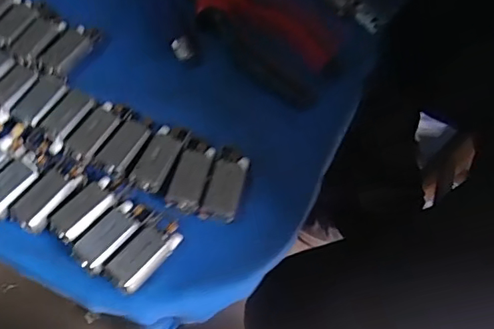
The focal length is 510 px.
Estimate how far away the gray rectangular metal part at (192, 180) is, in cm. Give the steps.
Edges: (204, 143), (178, 209)
Real size ≈ 4.1 cm
Size in the image = √((204 − 178)² + (209 − 143)²) = 71 px
Depth = focal length × real size / size in the image = 510 × 4.1 / 71 = 29.5 cm
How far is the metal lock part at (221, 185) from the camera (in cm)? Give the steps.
Edges: (238, 151), (215, 219)
Real size ≈ 4.1 cm
Size in the image = √((238 − 215)² + (219 − 151)²) = 72 px
Depth = focal length × real size / size in the image = 510 × 4.1 / 72 = 29.0 cm
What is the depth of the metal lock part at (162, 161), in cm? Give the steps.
Edges: (179, 128), (141, 189)
Real size ≈ 4.2 cm
Size in the image = √((179 − 141)² + (189 − 128)²) = 72 px
Depth = focal length × real size / size in the image = 510 × 4.2 / 72 = 29.8 cm
